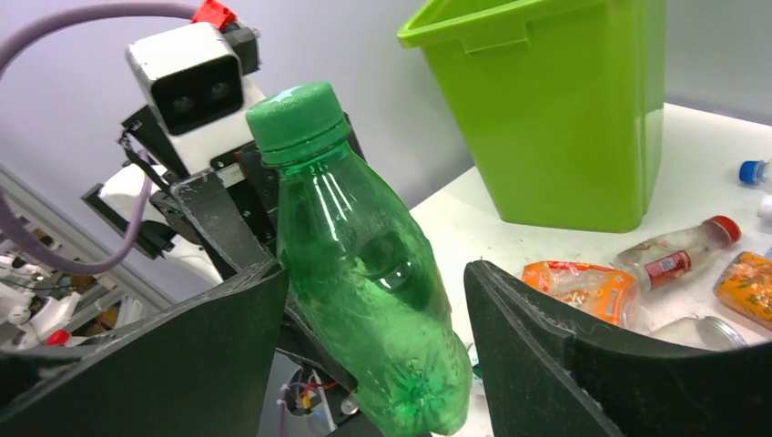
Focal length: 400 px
Question: To end up at the tall lime-green plastic bin @ (548, 66), should the green bottle be nudged left or right?
Answer: right

Question: Answer up or down. In the frame, which way is the tall lime-green plastic bin @ (548, 66) from the green bottle?
Answer: up

Question: Compared with the green bottle, is the tall lime-green plastic bin @ (548, 66) closer to the camera or farther from it?
Answer: farther

